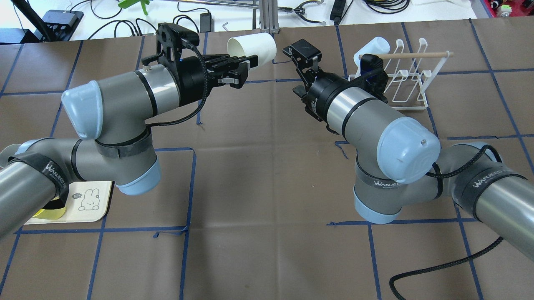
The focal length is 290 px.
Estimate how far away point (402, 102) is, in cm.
91.9
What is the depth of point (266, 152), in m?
0.875
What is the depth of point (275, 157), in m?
0.869
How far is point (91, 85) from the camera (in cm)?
40.5
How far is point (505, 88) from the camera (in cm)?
92.5
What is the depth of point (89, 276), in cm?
75.9
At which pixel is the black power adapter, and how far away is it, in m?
(207, 20), 1.216 m
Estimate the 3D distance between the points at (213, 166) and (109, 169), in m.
0.413
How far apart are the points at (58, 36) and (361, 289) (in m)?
1.470
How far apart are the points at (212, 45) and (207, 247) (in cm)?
70.5
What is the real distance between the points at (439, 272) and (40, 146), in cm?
88.1
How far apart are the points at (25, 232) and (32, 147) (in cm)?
51.5
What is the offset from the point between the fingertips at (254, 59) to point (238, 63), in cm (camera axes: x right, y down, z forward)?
-2.9, 2.0, -4.4
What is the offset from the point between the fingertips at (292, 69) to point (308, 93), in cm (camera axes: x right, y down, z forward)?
1.9, 6.8, -10.4
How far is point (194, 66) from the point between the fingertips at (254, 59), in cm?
15.1
